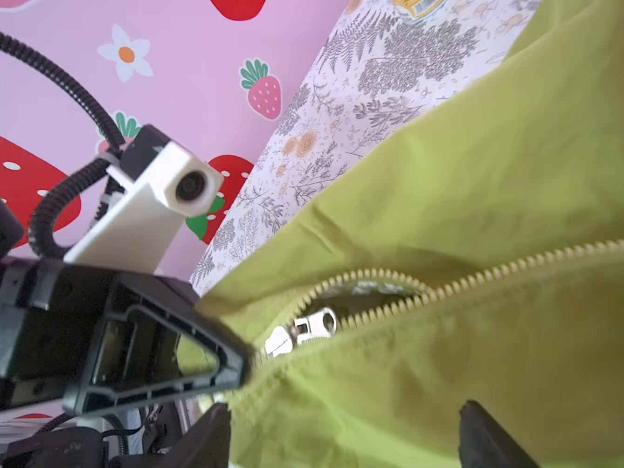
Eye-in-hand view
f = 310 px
With respect to the fingers, the zipper slider at (314,326) is located on the left.
Depth-wise, along the approach, the zipper slider at (314,326) lies in front of the fingers by 6 cm.
According to the wrist camera, the cream zipper teeth at (551,256) sits relative to the claw's center line at 2 cm up.
Horizontally, the cream zipper teeth at (551,256) is offset from the gripper to the right.
The forward offset of the cream zipper teeth at (551,256) from the gripper's fingertips along the gripper's axis is 6 cm.
